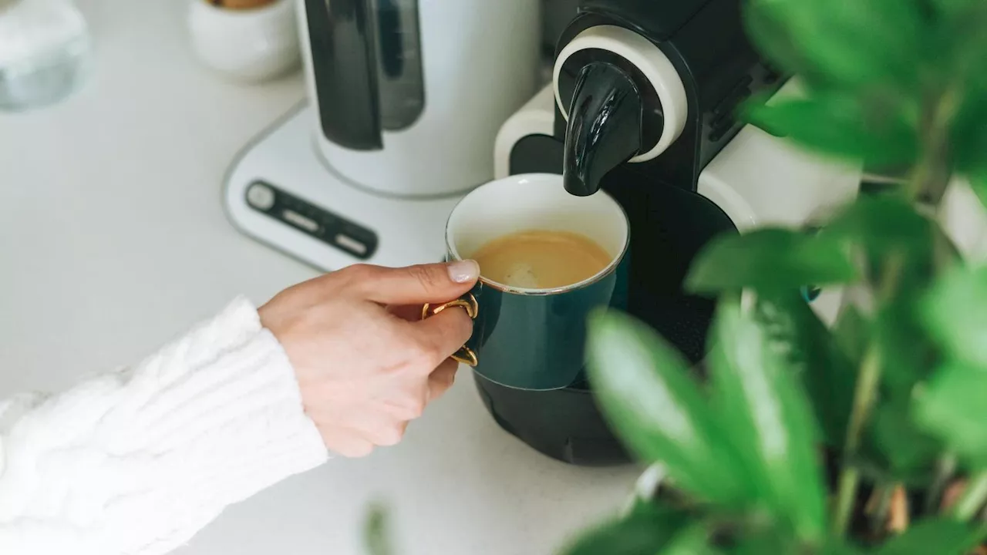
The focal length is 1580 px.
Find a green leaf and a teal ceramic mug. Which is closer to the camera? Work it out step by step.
Green leaf: pixel (767, 421), depth ≈ 47.5 cm
Teal ceramic mug: pixel (534, 314), depth ≈ 75.7 cm
Depths: 47.5 < 75.7
Closer to the camera: green leaf
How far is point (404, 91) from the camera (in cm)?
94.6
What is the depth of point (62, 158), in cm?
108.2
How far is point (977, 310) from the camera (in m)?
0.462
